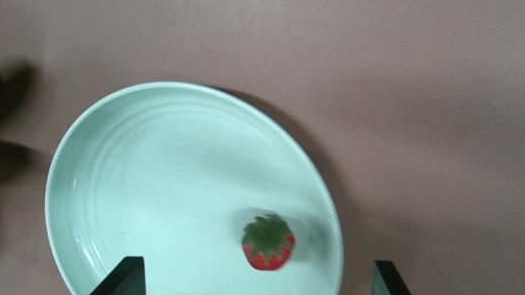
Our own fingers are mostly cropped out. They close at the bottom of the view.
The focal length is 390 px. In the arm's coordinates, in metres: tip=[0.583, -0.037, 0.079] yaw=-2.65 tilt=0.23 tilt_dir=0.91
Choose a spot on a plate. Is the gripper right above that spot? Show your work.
Plate: at (164, 170)
Where the gripper would land: (294, 212)
Error right in the image ≈ -0.087 m
Error up in the image ≈ 0.023 m
Image right, in the arm's axes = (cos(yaw), sin(yaw)) = (cos(-2.65), sin(-2.65)) = (-0.882, -0.472)
Image up, in the arm's axes = (-sin(yaw), cos(yaw)) = (0.472, -0.882)
Move = error right × image right + error up × image up = -0.087 × (-0.882, -0.472) + 0.023 × (0.472, -0.882) = (0.088, 0.021) m
New position = tip + move = (0.583, -0.037) + (0.088, 0.021) = (0.671, -0.016) m
Distance to move = √(0.088² + 0.021²) = 0.090 m
Lined up (within 0.02 m)? 0.090 ≥ 0.02, so no
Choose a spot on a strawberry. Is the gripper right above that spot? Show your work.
Strawberry: at (267, 241)
Where the gripper would land: (294, 212)
Error right in the image ≈ -0.011 m
Error up in the image ≈ -0.010 m
Image right, in the arm's axes = (cos(yaw), sin(yaw)) = (cos(-2.65), sin(-2.65)) = (-0.882, -0.472)
Image up, in the arm's axes = (-sin(yaw), cos(yaw)) = (0.472, -0.882)
Move = error right × image right + error up × image up = -0.011 × (-0.882, -0.472) + (-0.010) × (0.472, -0.882) = (0.005, 0.014) m
New position = tip + move = (0.583, -0.037) + (0.005, 0.014) = (0.588, -0.023) m
Distance to move = √(0.005² + 0.014²) = 0.015 m
Lined up (within 0.02 m)? 0.015 < 0.02, so yes
